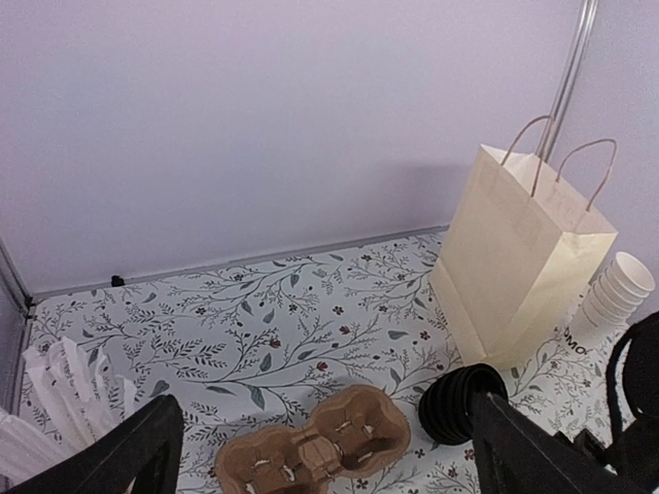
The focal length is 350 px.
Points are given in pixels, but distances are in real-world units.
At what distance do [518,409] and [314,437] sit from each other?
305 mm

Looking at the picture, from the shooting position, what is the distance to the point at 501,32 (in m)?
0.535

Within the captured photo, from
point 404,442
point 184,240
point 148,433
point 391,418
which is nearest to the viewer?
point 148,433

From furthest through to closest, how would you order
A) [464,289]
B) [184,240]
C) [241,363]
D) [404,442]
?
[184,240] → [464,289] → [241,363] → [404,442]

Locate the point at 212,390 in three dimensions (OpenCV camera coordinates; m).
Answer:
(-0.146, 0.191, 0.408)

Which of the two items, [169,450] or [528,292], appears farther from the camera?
[528,292]

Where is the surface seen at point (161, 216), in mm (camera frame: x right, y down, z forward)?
(-263, -40, 516)

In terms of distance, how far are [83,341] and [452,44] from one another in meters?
0.767

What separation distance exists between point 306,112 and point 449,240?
11.92 inches

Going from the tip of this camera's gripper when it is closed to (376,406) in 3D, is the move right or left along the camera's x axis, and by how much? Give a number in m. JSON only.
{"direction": "right", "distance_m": 0.058}

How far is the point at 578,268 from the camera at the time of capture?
1.102ft

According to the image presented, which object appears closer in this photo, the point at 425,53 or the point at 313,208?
the point at 425,53

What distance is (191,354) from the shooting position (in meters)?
0.444

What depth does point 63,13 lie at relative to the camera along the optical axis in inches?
11.10

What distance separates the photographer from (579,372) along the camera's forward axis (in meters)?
0.473

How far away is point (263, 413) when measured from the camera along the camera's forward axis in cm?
39.3

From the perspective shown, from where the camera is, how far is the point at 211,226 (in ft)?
1.859

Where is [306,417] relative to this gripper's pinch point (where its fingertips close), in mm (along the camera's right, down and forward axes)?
(-25, 165, 303)

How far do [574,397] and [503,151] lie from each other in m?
0.409

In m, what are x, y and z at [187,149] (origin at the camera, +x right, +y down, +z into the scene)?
(-0.201, -0.134, 0.471)

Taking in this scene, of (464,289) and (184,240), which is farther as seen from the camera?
(184,240)

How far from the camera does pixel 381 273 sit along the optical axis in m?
0.625

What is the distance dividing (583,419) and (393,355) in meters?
0.336

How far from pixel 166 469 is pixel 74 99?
1.545 ft

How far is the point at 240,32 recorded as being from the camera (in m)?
0.398

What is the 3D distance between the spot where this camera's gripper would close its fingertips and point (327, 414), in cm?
31.1

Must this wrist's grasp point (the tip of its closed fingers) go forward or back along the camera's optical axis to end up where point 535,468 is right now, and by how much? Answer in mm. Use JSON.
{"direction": "back", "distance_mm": 36}
